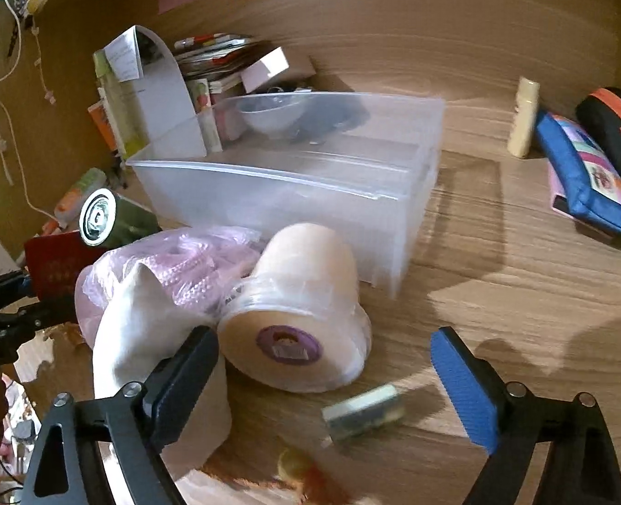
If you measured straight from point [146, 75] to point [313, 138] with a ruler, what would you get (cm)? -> About 26.7 cm.
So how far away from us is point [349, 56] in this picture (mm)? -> About 310 mm.
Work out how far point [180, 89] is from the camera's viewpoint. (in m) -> About 0.293 m.
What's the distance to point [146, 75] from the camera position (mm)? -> About 292 mm.
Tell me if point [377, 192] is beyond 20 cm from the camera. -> No.
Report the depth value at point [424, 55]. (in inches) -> About 10.6 in.
